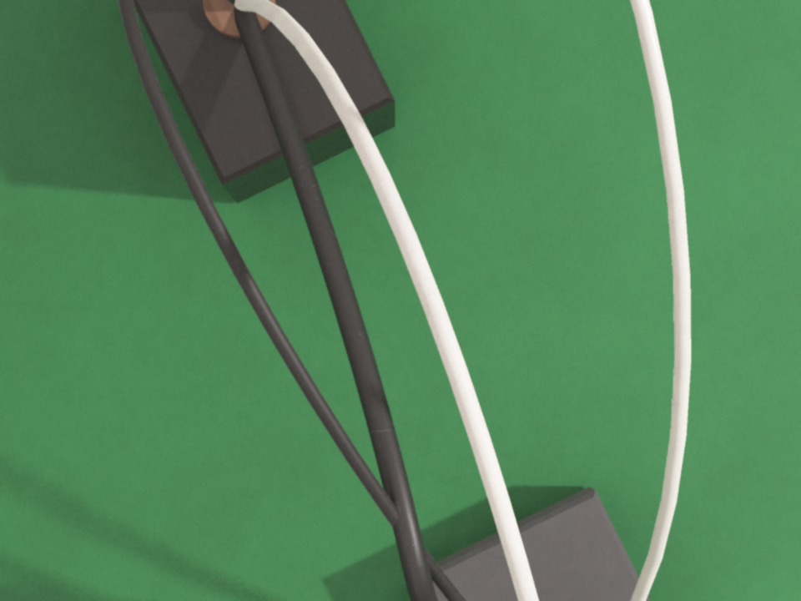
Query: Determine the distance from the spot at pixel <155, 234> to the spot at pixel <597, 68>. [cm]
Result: My estimate is 19.7 cm.
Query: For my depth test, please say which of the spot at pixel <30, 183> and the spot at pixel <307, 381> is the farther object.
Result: The spot at pixel <30, 183> is more distant.
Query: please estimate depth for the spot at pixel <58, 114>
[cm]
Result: The spot at pixel <58, 114> sits about 75.6 cm away.
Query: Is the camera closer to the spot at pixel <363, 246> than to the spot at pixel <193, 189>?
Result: nope
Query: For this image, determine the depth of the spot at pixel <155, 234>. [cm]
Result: 75.4 cm from the camera.
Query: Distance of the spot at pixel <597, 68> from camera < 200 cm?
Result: yep
